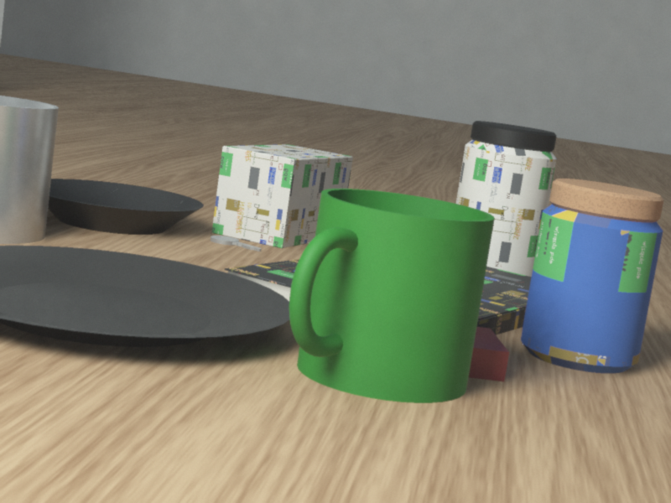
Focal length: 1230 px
Compute the depth of the box located at column 275, row 192 in camera coordinates. Measure in inches.
38.6
Of the plate located at column 128, row 298 and point column 491, row 95, which is a longer way from the camera?
point column 491, row 95
Which has the lower depth value, the mug located at column 390, row 295 or the jar located at column 593, row 276?
mug
